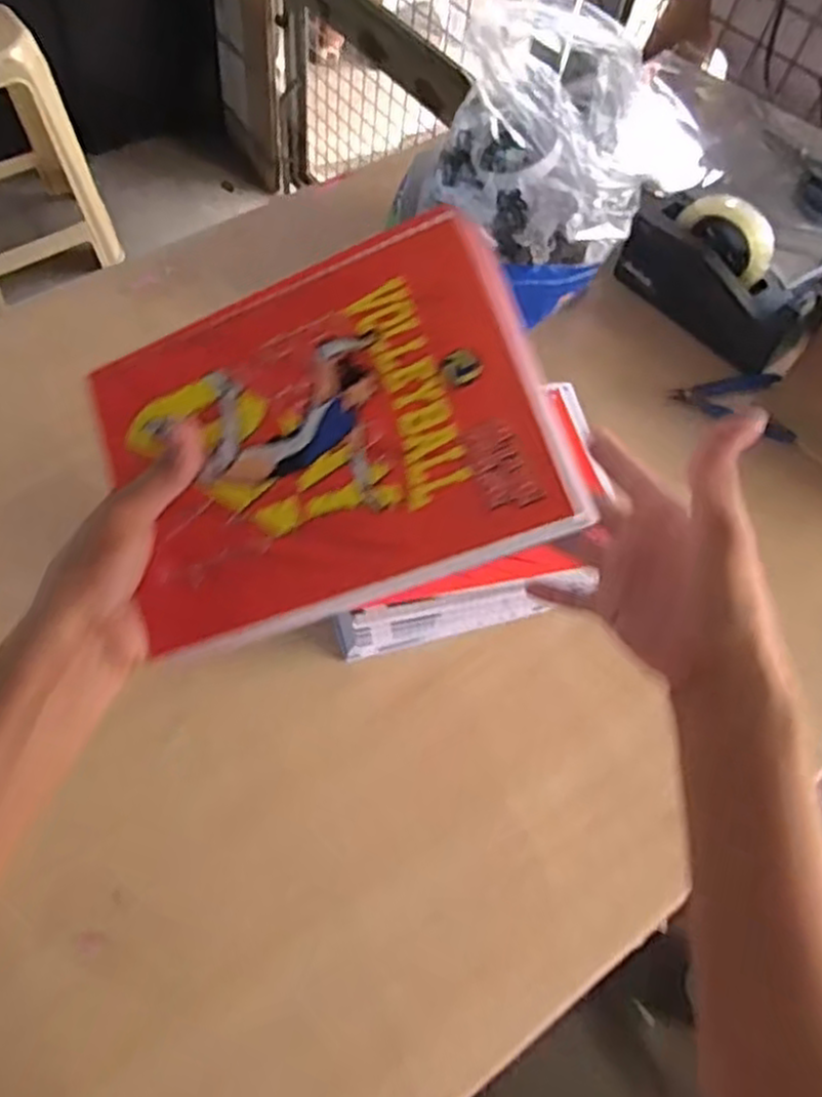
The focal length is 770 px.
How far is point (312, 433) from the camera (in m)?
0.332
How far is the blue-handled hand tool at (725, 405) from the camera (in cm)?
80.5
